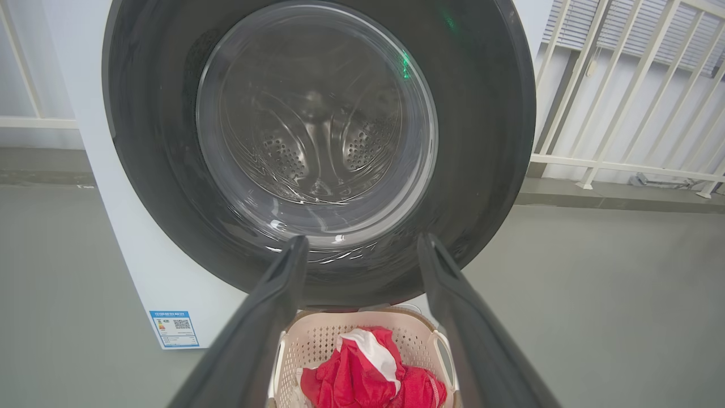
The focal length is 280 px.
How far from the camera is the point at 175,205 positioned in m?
0.335

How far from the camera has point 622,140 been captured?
141.3cm

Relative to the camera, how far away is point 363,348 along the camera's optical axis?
1.468 feet

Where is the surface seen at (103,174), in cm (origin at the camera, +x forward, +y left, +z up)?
(37.8, 37.2, 6.2)

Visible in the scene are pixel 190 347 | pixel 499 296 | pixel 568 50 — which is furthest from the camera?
pixel 568 50

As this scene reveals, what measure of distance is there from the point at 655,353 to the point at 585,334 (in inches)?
8.49

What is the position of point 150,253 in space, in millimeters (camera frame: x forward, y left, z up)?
(456, 361, -61)

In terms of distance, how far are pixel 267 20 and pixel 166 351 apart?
626mm

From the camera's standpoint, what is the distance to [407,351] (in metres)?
0.561

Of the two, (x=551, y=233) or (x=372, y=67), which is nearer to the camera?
(x=372, y=67)

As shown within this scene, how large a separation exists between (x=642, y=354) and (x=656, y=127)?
1.320m

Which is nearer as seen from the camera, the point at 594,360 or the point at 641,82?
the point at 594,360

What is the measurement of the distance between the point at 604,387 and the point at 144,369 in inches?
40.67

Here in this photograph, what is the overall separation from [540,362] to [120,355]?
93.7 cm

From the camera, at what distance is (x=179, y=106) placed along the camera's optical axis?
0.308 metres

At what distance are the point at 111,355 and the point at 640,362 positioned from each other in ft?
4.270

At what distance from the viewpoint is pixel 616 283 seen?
1056 mm

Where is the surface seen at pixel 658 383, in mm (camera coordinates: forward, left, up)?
(671, -783, -441)

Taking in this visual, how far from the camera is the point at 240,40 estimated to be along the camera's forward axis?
0.999ft

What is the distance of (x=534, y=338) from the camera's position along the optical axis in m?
0.750

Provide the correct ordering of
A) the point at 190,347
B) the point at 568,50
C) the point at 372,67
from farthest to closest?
the point at 568,50
the point at 190,347
the point at 372,67

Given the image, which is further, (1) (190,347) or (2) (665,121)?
(2) (665,121)

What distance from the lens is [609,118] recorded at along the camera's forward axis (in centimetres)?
135.9
